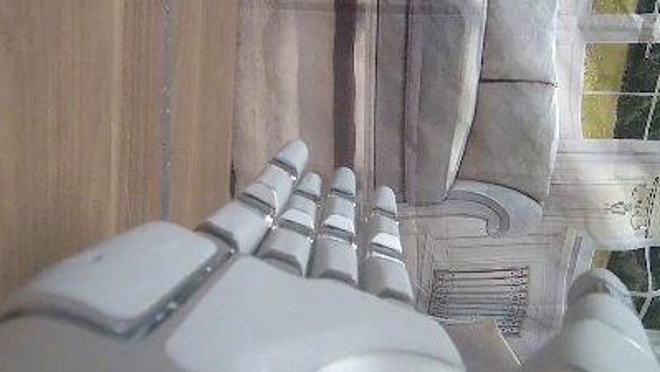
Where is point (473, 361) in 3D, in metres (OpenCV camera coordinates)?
(0.271, 0.301, 0.656)

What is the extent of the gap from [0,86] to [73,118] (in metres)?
0.049

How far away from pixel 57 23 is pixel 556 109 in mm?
649

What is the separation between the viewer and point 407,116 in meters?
0.602

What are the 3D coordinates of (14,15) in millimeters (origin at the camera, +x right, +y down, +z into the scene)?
(-137, -69, 177)

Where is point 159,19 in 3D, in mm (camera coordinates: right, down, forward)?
(-138, -127, 321)

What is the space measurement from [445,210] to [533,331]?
0.976 ft

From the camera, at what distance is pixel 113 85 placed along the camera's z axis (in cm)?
25.9

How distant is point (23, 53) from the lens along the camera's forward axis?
0.184m

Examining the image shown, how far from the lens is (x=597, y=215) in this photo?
0.621m

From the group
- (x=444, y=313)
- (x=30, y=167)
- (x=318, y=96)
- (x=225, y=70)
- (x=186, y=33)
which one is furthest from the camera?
(x=444, y=313)

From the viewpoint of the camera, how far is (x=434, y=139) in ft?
1.989

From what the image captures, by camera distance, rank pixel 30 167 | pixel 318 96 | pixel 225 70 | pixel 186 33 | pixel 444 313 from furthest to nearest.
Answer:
1. pixel 444 313
2. pixel 318 96
3. pixel 225 70
4. pixel 186 33
5. pixel 30 167

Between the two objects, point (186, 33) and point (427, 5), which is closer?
point (186, 33)

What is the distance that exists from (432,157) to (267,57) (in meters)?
0.308

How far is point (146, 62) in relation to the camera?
302mm

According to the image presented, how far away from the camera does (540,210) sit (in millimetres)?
625

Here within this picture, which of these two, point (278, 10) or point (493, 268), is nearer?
point (278, 10)

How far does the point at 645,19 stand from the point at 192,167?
730mm

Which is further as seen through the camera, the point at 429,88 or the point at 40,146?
the point at 429,88

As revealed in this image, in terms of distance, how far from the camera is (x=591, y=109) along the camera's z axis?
0.614 meters

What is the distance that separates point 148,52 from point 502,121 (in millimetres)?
514

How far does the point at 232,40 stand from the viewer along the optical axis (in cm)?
55.7
